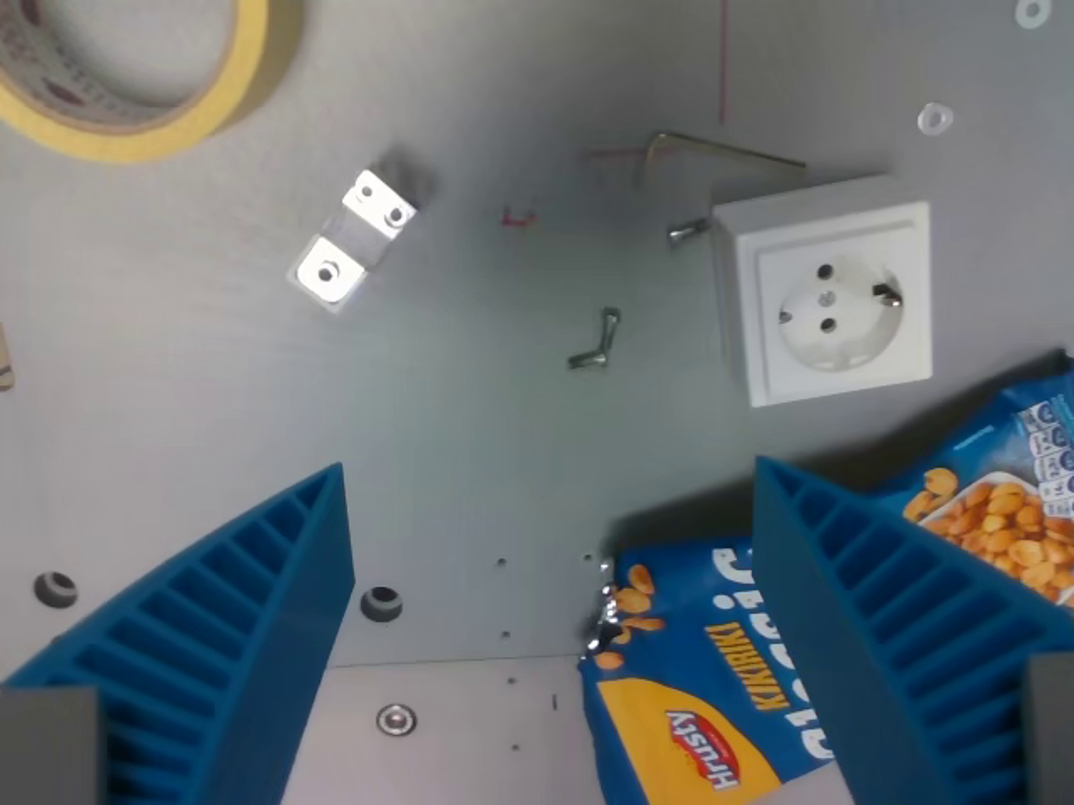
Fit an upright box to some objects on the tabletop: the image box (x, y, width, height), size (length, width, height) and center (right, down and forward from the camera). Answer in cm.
white power socket: [713, 176, 218, 230]; [6.4, 6.1, 5.1]; [9.6, -4.1, 35.2] cm

